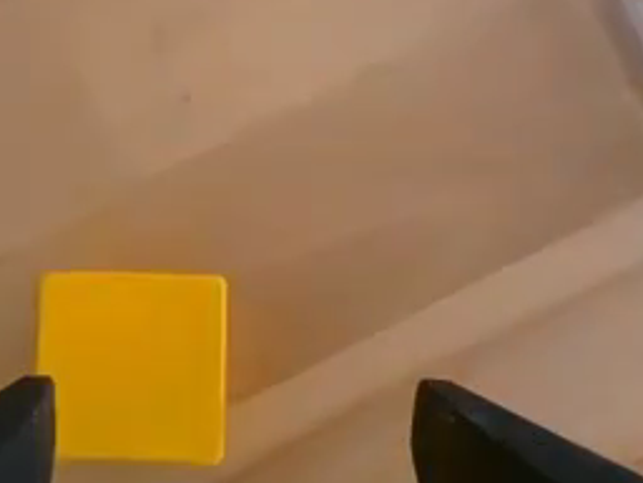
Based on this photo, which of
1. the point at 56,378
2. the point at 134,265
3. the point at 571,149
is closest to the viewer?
the point at 56,378

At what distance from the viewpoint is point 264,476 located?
0.161m

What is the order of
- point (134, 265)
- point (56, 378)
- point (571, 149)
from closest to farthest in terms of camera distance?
point (56, 378), point (134, 265), point (571, 149)

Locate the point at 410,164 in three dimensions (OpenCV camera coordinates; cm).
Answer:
(1.7, -1.6, 17.4)

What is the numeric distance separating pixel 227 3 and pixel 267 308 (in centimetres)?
6.3

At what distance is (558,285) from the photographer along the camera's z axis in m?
0.177

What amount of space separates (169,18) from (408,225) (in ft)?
0.212

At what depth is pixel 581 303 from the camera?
0.584ft

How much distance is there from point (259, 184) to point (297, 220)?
0.41 inches

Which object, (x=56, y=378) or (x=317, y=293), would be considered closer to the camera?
(x=56, y=378)

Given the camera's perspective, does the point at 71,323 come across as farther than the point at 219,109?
No

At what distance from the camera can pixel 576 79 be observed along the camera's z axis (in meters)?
0.183

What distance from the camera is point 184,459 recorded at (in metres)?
0.131

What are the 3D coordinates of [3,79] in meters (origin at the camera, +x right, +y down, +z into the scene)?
(-0.065, -0.033, 0.159)

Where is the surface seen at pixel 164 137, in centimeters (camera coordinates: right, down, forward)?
(-3.2, -2.1, 16.4)

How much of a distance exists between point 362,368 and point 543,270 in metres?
0.042

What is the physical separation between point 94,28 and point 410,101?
0.067 metres

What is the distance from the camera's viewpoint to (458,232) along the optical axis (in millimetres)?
174

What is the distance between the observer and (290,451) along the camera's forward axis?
162mm

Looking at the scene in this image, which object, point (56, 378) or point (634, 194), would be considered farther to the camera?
point (634, 194)

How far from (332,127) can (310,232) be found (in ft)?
0.073

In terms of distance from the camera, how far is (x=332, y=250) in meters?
0.169

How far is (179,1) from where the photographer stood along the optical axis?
167 mm
